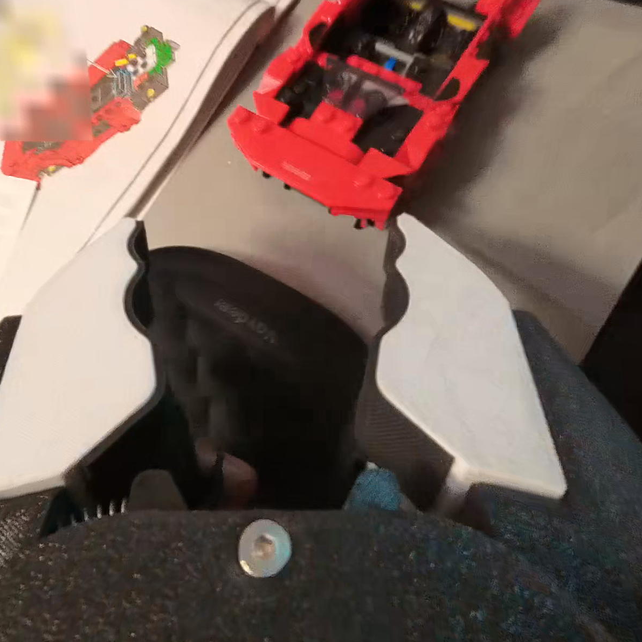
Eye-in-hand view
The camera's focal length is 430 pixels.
What's the z-distance of the point at (x=197, y=349) from the camera in m?
0.146
How far off is the point at (x=225, y=164) from whoever took this picture in m?
0.171
Say the depth of the point at (x=245, y=401). Give it in m.
0.143
How far away does the point at (x=92, y=434) sit from the point where this was shot in m?
0.067
Distance of the point at (x=346, y=118) relative to the point at (x=486, y=58) in m?
0.063
I'm trying to tell which is farther from the camera, the point at (x=185, y=233) or the point at (x=346, y=118).
point at (x=185, y=233)
